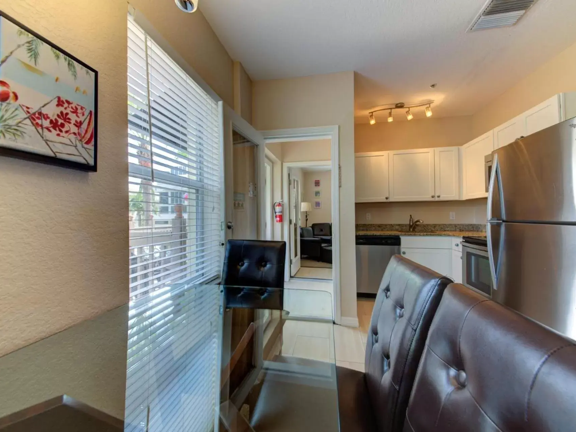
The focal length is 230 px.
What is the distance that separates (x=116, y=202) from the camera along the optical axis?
1.06 metres

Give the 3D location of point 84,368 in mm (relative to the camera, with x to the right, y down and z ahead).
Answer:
(-662, 495, 747)

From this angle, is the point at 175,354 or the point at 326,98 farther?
the point at 326,98

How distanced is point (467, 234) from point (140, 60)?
3.68 meters

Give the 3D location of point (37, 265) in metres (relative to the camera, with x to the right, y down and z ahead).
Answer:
(-0.85, 0.17, 0.78)

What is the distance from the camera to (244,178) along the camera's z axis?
7.84ft

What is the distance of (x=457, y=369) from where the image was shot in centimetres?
50

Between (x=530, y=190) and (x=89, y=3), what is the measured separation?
2.66 metres

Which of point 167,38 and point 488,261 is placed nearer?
point 167,38

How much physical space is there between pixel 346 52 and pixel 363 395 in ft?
8.76

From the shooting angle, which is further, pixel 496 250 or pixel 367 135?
pixel 367 135

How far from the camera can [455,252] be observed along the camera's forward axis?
301 cm

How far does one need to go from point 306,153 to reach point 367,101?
4.39 feet

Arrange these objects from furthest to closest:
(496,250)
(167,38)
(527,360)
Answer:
(496,250) → (167,38) → (527,360)

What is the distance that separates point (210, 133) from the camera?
74.4 inches

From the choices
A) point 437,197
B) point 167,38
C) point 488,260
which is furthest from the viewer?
point 437,197

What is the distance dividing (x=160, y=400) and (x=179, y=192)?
1.09m

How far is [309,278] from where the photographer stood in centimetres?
430

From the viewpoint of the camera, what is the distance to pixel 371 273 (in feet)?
10.8

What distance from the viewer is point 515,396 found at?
35 cm

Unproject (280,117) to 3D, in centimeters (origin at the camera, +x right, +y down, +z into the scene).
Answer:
(-10, -117, 276)

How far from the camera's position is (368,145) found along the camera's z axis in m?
3.95

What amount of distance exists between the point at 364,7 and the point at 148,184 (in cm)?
200
